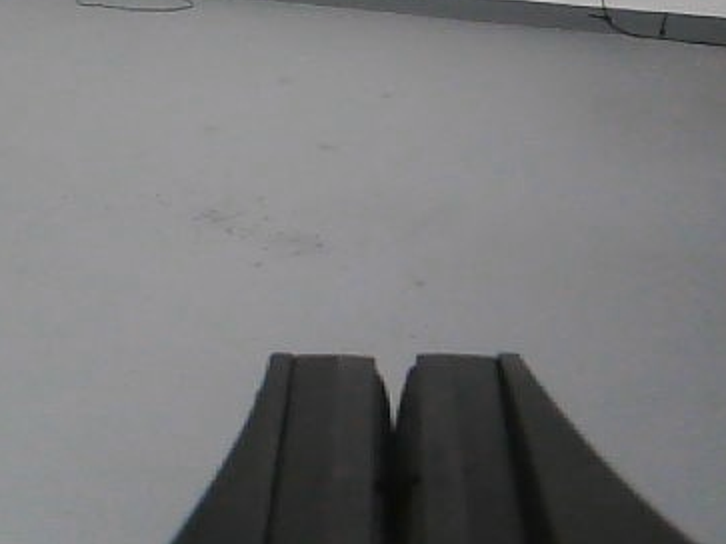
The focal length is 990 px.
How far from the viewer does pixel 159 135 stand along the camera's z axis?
2608 millimetres

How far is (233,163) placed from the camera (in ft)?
8.05

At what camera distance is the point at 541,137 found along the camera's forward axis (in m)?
2.64

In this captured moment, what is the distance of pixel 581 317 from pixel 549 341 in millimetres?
106

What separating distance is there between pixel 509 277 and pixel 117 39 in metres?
1.98

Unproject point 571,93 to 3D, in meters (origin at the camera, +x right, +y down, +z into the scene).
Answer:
(0.634, -0.543, 2.960)

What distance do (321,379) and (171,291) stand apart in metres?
1.80

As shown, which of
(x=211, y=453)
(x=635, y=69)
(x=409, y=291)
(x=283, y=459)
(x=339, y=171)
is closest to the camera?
(x=283, y=459)

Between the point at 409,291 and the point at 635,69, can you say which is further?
the point at 635,69

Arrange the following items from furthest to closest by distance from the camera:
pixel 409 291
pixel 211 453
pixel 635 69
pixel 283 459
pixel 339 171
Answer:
pixel 635 69 → pixel 339 171 → pixel 409 291 → pixel 211 453 → pixel 283 459

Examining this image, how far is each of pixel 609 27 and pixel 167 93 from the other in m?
1.67

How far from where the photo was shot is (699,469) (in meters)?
1.48

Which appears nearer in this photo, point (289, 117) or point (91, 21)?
point (289, 117)

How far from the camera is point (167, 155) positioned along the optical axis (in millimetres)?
2499

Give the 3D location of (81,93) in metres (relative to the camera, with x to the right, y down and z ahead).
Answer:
(-0.820, -0.524, 2.902)

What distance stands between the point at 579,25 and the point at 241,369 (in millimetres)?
2419

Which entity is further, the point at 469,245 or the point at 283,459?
the point at 469,245

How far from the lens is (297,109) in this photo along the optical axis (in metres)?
2.81

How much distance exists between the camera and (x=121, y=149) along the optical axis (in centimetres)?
252.1

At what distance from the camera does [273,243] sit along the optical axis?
6.838 feet

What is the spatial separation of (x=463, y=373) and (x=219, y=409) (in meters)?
1.48

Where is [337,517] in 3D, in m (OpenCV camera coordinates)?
(-0.003, 0.028, 0.117)

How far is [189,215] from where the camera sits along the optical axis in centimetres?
219.2
